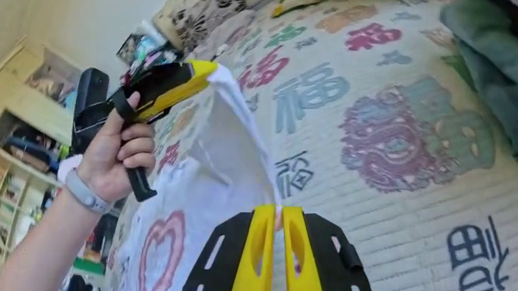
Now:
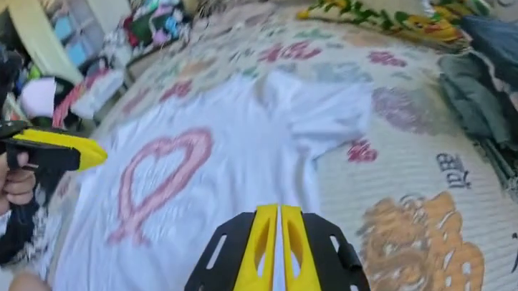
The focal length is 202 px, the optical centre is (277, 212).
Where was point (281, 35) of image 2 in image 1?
[254, 49]
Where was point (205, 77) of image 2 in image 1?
[187, 135]
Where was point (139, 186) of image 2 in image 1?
[149, 275]
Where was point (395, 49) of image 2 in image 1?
[385, 14]
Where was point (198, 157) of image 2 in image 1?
[177, 252]
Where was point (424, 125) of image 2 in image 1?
[429, 160]
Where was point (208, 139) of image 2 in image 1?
[183, 227]
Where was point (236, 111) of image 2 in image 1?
[202, 189]
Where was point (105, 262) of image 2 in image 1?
out of view
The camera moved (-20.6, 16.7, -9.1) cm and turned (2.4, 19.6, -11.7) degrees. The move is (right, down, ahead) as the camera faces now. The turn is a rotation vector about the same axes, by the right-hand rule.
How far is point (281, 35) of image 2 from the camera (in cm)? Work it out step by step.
Same point in image 1: (254, 49)
Lens distortion: too large to triangulate
Depth: about 76.6 cm
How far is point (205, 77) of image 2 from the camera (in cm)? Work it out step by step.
Same point in image 1: (187, 135)
Lens distortion: too large to triangulate
Depth: about 65.2 cm
